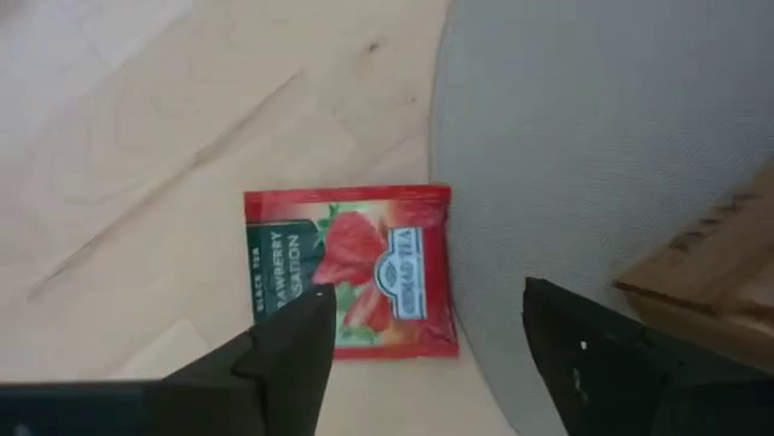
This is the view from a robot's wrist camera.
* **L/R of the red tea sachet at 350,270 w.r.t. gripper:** left
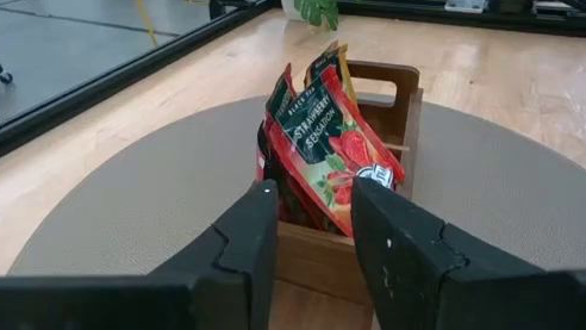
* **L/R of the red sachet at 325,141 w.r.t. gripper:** right
